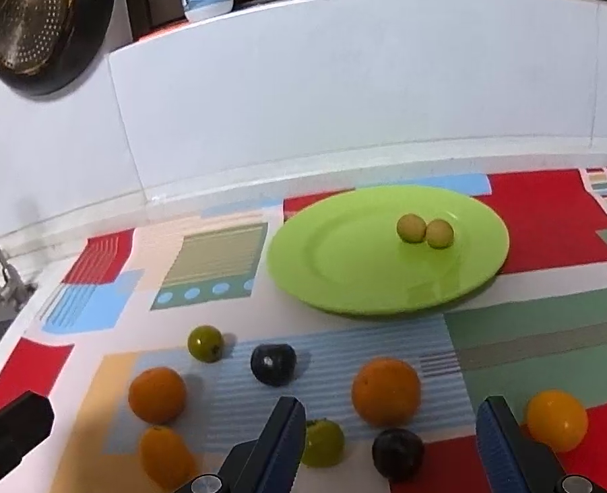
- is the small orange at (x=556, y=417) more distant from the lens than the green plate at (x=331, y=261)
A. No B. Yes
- A.
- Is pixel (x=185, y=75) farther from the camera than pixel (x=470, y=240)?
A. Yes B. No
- A.
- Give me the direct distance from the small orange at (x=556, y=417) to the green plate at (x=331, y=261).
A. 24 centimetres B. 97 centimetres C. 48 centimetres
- A.
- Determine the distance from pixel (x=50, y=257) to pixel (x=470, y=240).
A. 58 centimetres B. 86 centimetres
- A.
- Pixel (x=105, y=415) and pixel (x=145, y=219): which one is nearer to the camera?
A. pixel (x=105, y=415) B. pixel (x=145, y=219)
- A.
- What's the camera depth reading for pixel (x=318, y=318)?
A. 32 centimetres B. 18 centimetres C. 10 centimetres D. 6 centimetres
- A.
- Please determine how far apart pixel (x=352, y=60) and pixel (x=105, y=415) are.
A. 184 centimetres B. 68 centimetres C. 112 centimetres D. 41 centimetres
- D.
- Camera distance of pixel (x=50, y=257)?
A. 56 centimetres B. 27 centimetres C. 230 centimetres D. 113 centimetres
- A.
